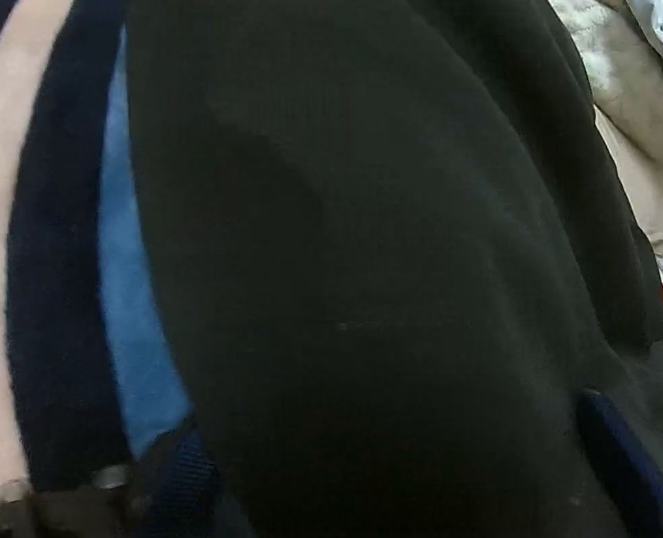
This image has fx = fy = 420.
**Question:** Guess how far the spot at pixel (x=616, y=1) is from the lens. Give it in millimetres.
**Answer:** 222 millimetres.

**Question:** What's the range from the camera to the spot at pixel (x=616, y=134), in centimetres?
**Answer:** 26.5 centimetres.

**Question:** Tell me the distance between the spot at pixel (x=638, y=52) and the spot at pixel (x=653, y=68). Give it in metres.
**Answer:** 0.018 metres.

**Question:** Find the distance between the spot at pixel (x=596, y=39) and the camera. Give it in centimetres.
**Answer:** 24.2 centimetres.

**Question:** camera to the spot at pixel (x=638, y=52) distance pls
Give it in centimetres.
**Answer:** 22.6 centimetres.

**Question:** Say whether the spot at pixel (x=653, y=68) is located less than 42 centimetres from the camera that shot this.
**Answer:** Yep.

